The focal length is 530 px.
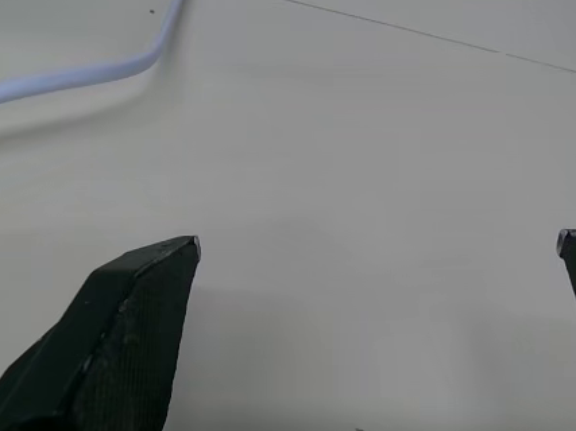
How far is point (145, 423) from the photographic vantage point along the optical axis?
3.00 inches

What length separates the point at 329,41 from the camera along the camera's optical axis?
0.745 ft

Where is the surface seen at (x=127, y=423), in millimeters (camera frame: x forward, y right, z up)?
(70, -21, -27)

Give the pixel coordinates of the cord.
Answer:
[62,77]

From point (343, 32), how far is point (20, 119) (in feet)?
0.445

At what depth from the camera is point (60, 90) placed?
0.177 meters

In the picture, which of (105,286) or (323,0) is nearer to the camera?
(105,286)

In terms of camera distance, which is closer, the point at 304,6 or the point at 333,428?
the point at 333,428

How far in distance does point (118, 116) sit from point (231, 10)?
0.084 metres

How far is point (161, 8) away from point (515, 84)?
0.521 ft

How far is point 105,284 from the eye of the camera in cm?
7.5

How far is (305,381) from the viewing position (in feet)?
0.398

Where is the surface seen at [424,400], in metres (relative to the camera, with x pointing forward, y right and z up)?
(0.125, 0.032, -0.044)

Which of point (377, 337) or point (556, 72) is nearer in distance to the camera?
point (377, 337)

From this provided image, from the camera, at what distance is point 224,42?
21.1cm

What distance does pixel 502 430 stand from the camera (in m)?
0.121

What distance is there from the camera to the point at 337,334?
5.16 inches

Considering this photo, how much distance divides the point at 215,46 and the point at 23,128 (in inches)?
3.10
